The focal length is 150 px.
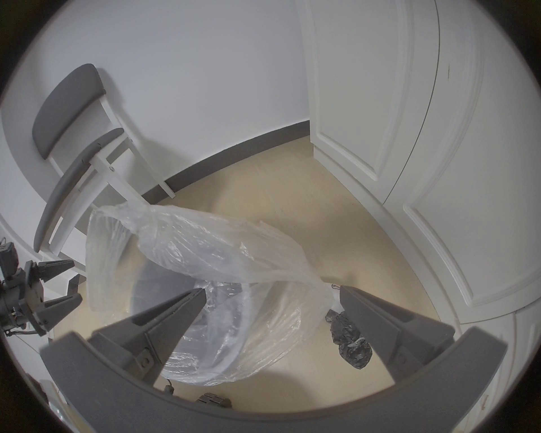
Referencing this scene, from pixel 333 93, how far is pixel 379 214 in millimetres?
384

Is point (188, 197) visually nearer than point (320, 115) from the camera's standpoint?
No

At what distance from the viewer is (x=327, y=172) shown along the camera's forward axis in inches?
22.86

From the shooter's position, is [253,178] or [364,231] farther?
[253,178]

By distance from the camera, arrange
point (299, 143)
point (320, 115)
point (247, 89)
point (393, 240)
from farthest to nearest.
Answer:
1. point (299, 143)
2. point (247, 89)
3. point (320, 115)
4. point (393, 240)

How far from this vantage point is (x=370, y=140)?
29.6cm

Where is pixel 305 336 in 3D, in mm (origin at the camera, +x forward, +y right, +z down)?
(287, 85, 290)

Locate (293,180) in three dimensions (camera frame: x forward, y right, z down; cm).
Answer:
(59.0, 9.5, -15.0)

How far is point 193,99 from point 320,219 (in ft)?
2.215

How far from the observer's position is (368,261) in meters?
0.361

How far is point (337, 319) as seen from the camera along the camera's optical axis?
216mm

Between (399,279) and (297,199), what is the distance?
42.1cm

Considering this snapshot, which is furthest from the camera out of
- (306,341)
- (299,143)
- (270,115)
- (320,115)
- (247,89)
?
(299,143)

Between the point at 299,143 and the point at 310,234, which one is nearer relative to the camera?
the point at 310,234

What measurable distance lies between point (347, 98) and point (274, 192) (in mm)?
400

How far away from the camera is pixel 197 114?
49.5 cm

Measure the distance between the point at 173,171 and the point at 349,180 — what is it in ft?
2.602

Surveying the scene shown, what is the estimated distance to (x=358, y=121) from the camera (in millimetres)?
300

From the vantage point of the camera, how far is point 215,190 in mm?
649

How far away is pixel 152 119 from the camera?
42.1 centimetres

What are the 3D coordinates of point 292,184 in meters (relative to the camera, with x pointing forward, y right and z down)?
(0.578, 0.088, -0.129)

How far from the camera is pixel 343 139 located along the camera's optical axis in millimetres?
391

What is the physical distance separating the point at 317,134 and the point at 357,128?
0.217m
